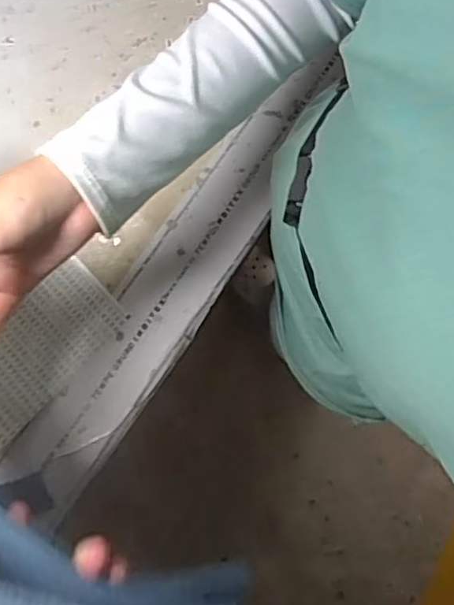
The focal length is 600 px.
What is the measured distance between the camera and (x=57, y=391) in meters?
0.519

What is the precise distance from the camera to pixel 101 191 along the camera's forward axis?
31.2 cm

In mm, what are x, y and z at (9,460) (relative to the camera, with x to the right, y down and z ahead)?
(-167, 111, 509)

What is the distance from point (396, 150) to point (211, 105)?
0.438 feet

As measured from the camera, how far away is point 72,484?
1.726 ft

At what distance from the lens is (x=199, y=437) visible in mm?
1386

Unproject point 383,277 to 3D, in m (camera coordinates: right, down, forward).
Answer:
(0.064, -0.013, 0.258)

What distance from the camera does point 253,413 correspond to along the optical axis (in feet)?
4.619

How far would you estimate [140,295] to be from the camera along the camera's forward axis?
1.701 ft

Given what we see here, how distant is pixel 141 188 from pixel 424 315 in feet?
0.556

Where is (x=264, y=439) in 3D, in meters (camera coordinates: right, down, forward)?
(0.075, 0.260, 1.406)

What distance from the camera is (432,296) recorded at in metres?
0.229

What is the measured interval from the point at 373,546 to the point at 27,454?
3.507 ft

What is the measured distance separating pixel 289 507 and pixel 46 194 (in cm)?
122.4

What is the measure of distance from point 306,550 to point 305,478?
0.423 feet

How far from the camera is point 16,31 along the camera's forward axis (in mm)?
511

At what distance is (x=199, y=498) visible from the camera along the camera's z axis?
1380 mm

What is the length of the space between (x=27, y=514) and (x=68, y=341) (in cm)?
24.6
